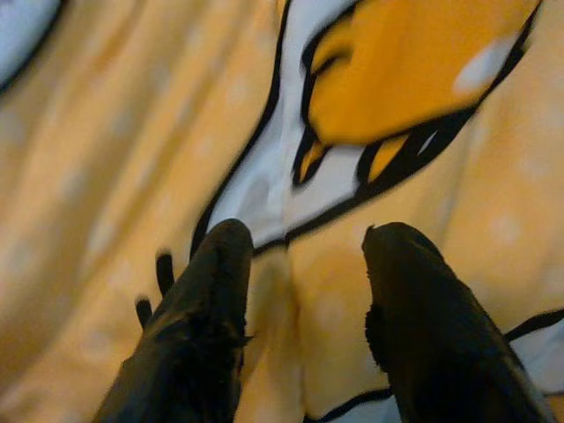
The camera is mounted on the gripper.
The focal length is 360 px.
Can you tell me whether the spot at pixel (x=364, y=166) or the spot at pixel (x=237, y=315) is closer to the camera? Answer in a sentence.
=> Of the spot at pixel (x=237, y=315) and the spot at pixel (x=364, y=166), the one nearer the lens is the spot at pixel (x=237, y=315).
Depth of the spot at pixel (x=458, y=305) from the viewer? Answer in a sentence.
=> The camera is separated from the spot at pixel (x=458, y=305) by 6.6 cm.
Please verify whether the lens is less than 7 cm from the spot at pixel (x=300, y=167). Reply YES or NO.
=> NO
